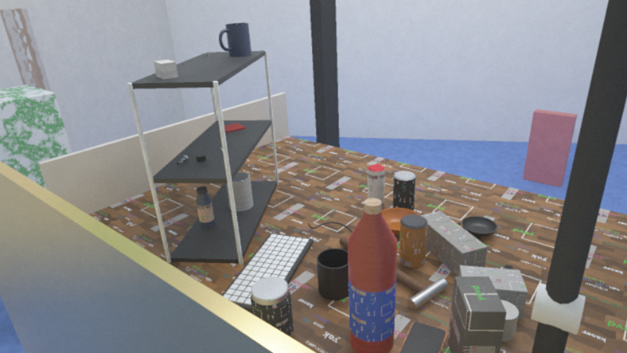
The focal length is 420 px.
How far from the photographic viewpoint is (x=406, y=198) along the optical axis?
1.276 meters

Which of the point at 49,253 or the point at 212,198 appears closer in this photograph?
the point at 49,253

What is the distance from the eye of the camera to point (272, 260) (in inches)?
42.84

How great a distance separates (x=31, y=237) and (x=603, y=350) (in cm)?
107.1

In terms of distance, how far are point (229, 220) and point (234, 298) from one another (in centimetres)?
37.6

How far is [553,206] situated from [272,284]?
37.52 inches

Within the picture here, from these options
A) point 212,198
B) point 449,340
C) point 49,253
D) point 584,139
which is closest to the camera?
point 584,139

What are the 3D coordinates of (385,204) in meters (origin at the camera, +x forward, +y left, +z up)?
(1.371, -0.234, -0.091)

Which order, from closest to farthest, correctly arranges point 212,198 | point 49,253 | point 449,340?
point 49,253 < point 449,340 < point 212,198

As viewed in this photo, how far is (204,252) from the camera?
1146 millimetres

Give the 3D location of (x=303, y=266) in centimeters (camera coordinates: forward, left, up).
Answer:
(108.7, 2.5, -23.0)

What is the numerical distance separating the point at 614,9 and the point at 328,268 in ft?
2.216

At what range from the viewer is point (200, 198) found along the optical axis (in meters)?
1.240

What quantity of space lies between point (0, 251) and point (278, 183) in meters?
0.821

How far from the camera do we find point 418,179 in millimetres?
1532

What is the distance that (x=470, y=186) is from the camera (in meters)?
1.462

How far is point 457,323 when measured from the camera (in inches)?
29.41

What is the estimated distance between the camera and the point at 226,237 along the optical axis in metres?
1.210

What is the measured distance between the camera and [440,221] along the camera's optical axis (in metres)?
1.113

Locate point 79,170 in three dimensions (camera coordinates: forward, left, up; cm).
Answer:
(135.9, 73.9, 2.0)

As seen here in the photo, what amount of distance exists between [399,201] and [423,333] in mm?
504

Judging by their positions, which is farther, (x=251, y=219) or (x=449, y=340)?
(x=251, y=219)
